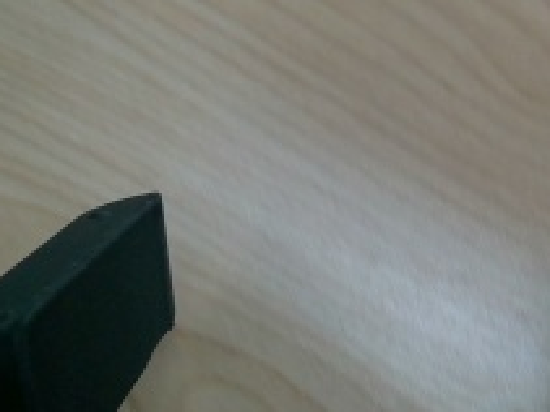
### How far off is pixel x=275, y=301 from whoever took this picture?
11.2 cm

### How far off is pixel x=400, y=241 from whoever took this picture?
11.4 cm

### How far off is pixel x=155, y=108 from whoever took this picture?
13.4 cm

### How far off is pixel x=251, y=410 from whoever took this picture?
10.3 cm

